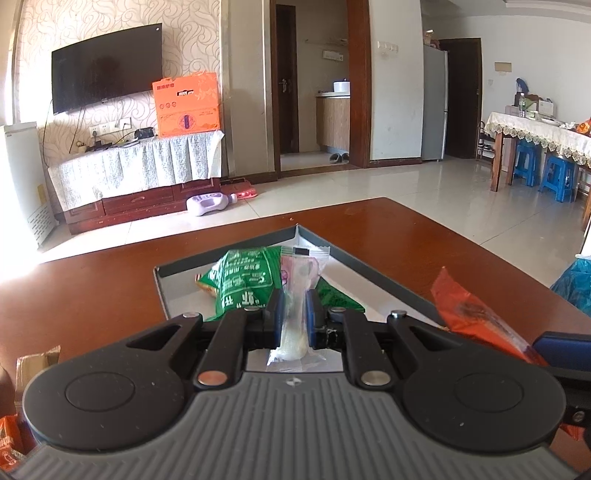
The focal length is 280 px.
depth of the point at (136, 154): 157.1 cm.
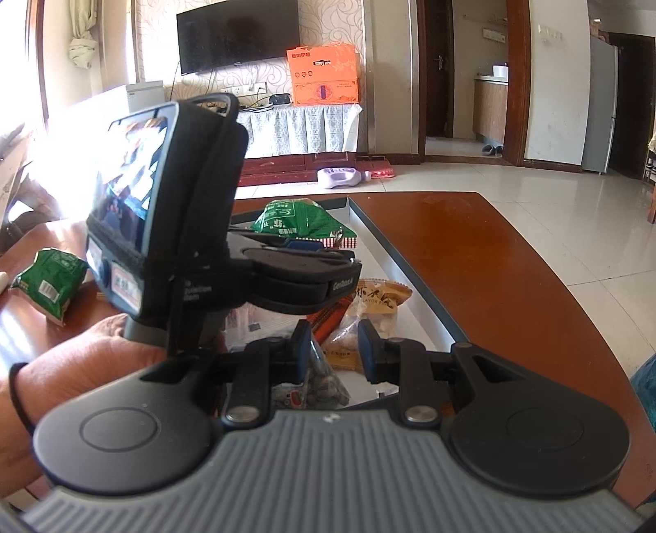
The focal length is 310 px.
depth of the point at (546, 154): 241.0 cm.
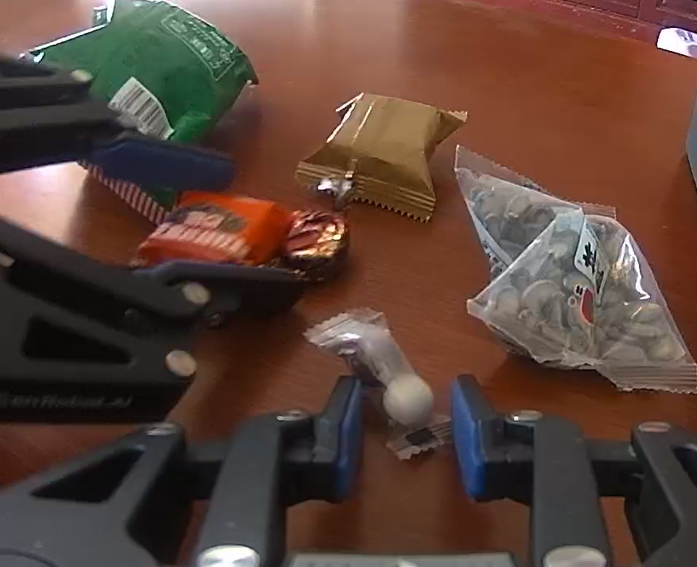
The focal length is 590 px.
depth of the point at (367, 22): 43.7 cm.
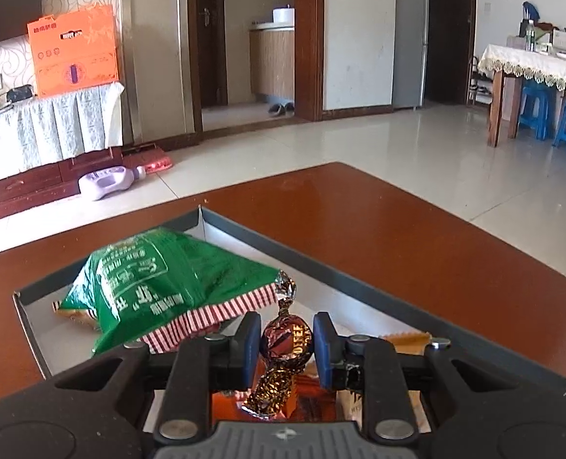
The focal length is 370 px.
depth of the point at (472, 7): 377.3 cm.
